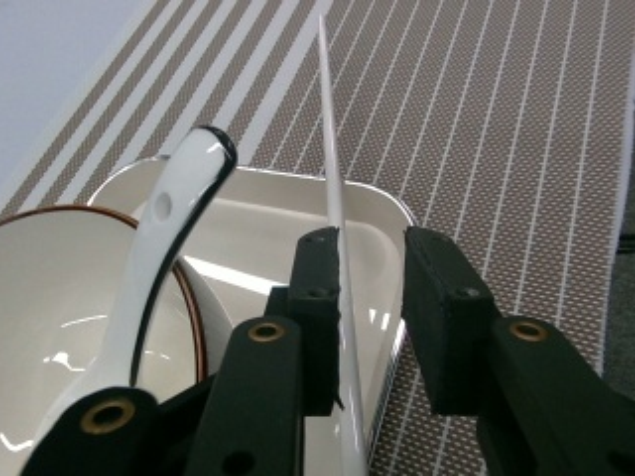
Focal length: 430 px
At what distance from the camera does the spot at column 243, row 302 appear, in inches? Along the camera's viewing axis, the spot at column 243, row 302 is 6.7 in out.
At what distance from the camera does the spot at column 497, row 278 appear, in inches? Along the camera's viewing axis, the spot at column 497, row 278 is 5.9 in out.
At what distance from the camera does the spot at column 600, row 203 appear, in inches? Along the camera's viewing axis, the spot at column 600, row 203 is 5.9 in out.
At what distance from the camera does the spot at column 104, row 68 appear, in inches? Along the camera's viewing axis, the spot at column 104, row 68 is 11.1 in out.
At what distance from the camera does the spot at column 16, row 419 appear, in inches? Along the camera's viewing axis, the spot at column 16, row 419 is 5.7 in out.
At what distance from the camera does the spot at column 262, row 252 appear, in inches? Along the camera's viewing axis, the spot at column 262, row 252 is 7.0 in out.
